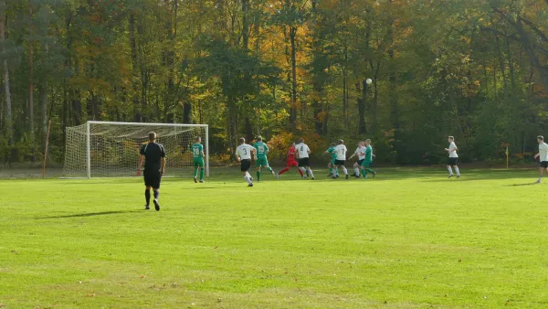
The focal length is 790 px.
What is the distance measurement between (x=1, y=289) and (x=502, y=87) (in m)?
56.4

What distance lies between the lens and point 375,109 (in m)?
62.9

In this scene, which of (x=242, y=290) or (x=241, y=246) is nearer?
(x=242, y=290)

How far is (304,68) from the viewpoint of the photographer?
61.8 m

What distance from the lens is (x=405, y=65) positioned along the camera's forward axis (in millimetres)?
59531

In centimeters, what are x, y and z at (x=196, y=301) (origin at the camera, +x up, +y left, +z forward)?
(-150, 79, 806)

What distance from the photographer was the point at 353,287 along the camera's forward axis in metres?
8.75

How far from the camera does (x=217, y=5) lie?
204ft

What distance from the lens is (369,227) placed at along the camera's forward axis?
48.0ft

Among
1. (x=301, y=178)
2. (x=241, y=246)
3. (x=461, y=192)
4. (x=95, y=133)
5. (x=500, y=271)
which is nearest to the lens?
(x=500, y=271)

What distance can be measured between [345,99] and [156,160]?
45.0 meters

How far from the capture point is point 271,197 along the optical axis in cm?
2292

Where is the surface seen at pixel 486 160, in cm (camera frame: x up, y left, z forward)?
(-42, -1493, 5544)

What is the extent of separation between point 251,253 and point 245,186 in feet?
60.1

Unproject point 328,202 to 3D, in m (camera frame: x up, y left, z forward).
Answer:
(-1.27, -1.44, 20.95)

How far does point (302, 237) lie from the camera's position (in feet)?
43.4

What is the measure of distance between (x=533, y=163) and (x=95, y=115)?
110 ft

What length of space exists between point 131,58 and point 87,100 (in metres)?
7.08

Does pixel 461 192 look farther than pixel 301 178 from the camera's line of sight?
No

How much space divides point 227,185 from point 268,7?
33.0 m

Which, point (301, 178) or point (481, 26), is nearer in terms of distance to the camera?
point (301, 178)

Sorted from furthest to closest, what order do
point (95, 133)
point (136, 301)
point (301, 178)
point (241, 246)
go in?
point (95, 133)
point (301, 178)
point (241, 246)
point (136, 301)

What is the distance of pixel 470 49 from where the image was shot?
59094 millimetres
